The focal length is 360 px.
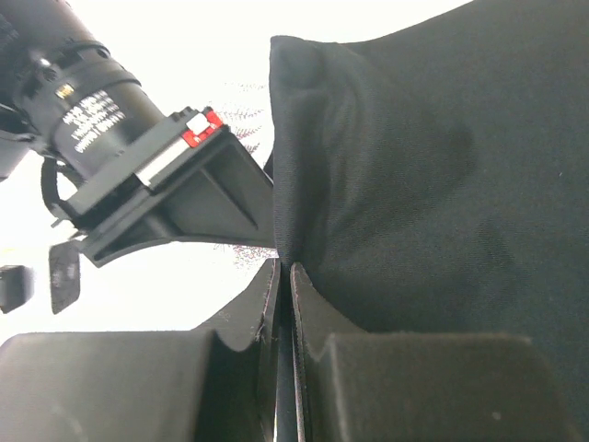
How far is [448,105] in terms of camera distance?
0.19 meters

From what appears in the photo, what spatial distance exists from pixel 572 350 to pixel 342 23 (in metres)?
0.22

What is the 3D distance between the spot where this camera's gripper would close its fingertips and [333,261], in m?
0.04

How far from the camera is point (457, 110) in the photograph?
186mm

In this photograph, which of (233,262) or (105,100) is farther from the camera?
(233,262)

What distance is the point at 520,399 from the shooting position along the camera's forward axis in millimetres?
30

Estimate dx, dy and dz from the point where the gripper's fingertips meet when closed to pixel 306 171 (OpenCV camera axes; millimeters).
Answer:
(11, -44, 32)

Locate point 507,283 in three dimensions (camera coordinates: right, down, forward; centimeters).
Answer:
(10.5, 2.8, 17.1)

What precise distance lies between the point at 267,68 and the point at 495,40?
0.14 m

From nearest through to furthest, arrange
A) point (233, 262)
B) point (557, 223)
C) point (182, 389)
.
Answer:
point (182, 389) < point (557, 223) < point (233, 262)

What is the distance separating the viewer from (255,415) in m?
0.06

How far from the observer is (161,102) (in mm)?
314

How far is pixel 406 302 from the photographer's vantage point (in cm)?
17.6

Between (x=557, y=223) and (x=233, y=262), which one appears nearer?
(x=557, y=223)

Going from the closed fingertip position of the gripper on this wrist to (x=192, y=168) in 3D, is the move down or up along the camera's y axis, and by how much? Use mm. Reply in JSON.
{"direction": "up", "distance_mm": 46}

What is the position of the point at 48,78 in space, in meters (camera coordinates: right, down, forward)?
(-0.115, -0.070, 0.172)

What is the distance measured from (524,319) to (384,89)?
0.13 m

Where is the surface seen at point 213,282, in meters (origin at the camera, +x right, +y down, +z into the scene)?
(-0.055, 0.043, 0.266)

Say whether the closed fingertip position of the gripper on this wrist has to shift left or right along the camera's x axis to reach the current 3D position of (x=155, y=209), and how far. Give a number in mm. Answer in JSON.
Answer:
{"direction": "left", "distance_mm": 68}

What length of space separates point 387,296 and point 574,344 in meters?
0.08

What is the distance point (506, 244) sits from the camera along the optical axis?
0.17m

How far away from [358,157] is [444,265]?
6.9 centimetres

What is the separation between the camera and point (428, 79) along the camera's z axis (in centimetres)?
19.3

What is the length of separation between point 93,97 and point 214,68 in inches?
5.19

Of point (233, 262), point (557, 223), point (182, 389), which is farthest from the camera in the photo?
point (233, 262)

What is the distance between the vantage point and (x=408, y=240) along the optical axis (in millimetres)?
180

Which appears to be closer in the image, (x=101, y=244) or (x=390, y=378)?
(x=390, y=378)
